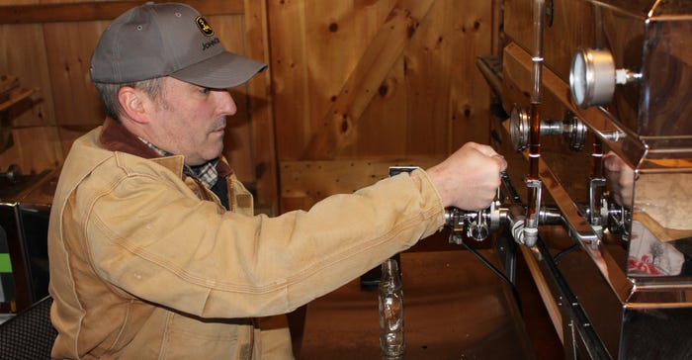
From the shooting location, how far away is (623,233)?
0.96 meters

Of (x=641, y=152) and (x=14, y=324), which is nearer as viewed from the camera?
(x=641, y=152)

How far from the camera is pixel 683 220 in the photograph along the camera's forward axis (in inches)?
35.9

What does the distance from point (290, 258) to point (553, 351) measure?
2.68 feet

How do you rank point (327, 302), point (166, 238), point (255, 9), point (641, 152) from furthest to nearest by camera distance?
point (255, 9)
point (327, 302)
point (166, 238)
point (641, 152)

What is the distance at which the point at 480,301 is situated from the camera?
68.7 inches

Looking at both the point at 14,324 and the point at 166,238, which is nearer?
the point at 166,238

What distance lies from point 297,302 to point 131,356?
0.48 meters

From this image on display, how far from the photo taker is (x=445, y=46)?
373 cm

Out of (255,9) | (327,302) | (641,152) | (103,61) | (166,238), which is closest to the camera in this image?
(641,152)

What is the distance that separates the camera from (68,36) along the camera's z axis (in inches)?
148

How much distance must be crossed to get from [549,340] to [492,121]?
5.96 feet

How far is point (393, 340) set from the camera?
5.11 feet

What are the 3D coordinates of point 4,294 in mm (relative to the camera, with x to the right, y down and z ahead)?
(-1228, 411, 2660)

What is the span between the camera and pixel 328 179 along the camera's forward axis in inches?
156

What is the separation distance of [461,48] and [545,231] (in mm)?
2446

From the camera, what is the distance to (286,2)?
12.0 ft

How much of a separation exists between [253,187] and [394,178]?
9.22ft

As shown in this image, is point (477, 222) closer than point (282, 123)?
Yes

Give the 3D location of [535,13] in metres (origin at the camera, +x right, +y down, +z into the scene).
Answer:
(0.31, -0.27, 1.21)

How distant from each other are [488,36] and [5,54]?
2.47m

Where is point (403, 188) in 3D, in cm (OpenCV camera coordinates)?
(9, 1, 118)

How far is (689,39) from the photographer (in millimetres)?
828
